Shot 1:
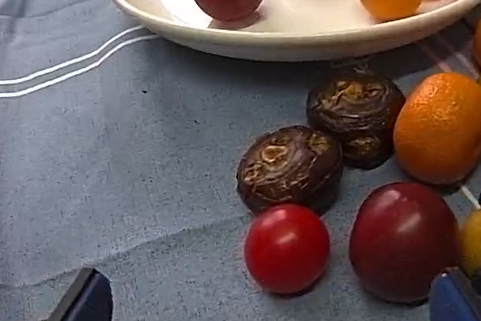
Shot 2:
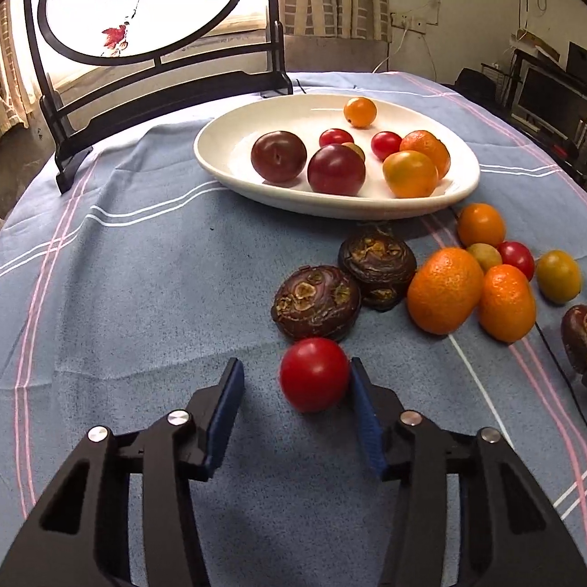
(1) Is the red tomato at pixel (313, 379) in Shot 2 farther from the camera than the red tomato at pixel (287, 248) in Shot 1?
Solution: no
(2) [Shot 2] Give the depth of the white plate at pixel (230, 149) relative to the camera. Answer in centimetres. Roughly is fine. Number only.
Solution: 23
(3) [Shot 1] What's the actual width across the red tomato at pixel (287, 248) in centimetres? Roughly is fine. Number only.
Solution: 3
